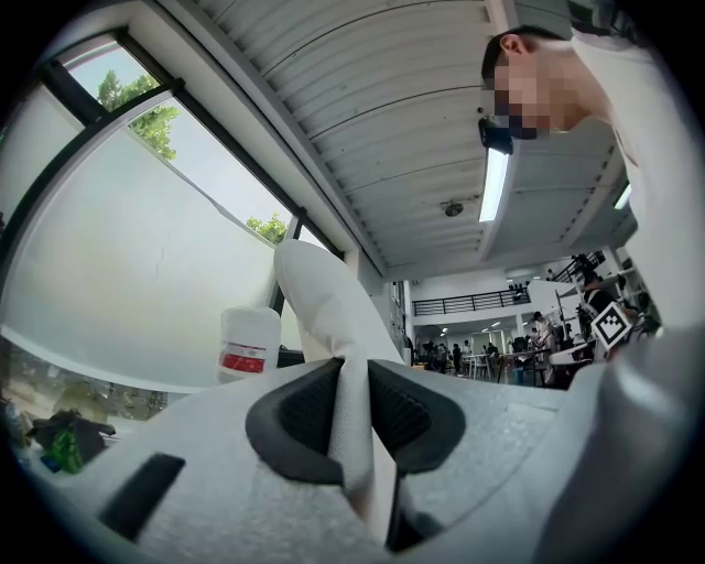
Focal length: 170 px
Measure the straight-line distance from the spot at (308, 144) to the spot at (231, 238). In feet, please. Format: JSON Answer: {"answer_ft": 3.6}
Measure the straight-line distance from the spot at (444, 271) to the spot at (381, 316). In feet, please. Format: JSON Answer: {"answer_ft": 6.1}
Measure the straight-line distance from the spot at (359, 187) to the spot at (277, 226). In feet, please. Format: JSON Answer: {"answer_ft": 3.4}
